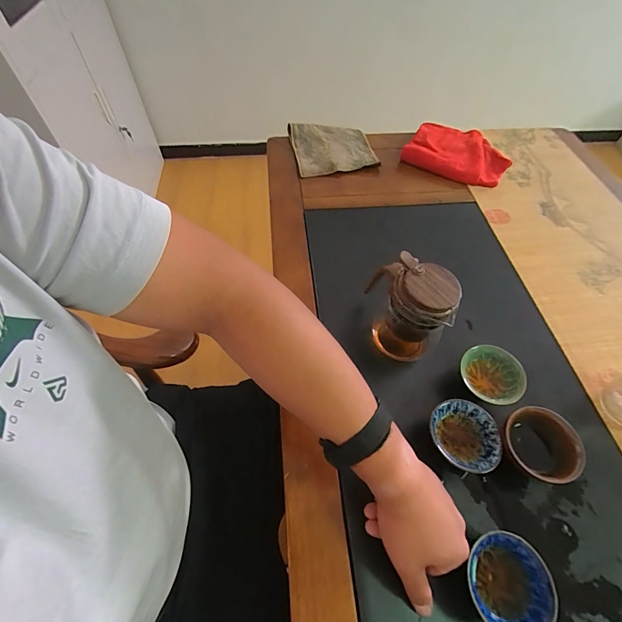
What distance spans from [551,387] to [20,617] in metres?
0.606

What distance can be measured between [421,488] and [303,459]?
0.485 feet

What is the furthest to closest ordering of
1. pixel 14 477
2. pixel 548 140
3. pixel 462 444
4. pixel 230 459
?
pixel 548 140 → pixel 230 459 → pixel 462 444 → pixel 14 477

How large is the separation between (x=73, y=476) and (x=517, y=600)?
1.407 feet

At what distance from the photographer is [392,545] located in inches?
12.69

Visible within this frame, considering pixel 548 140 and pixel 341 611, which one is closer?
pixel 341 611

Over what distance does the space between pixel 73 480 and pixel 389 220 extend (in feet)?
2.094

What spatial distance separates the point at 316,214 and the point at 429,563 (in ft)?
1.881

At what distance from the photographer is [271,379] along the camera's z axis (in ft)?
0.975

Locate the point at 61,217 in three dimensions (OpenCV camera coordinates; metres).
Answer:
(-0.156, -0.058, 0.209)

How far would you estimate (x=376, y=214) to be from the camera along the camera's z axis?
2.235 feet

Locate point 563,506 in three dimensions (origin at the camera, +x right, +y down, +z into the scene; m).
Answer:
(0.302, 0.234, 0.400)

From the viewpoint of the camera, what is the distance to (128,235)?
0.235m

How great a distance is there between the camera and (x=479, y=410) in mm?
426

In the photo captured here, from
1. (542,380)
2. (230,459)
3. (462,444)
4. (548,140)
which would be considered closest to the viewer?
(462,444)

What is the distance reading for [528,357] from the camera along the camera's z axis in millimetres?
512

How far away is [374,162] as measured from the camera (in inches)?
29.79

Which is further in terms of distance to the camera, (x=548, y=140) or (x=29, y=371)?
(x=548, y=140)

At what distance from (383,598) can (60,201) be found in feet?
1.480

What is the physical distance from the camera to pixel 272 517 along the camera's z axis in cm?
54.0

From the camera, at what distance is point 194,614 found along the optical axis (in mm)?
453

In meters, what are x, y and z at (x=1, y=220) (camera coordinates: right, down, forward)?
(-0.175, -0.051, 0.189)

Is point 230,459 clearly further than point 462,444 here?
Yes
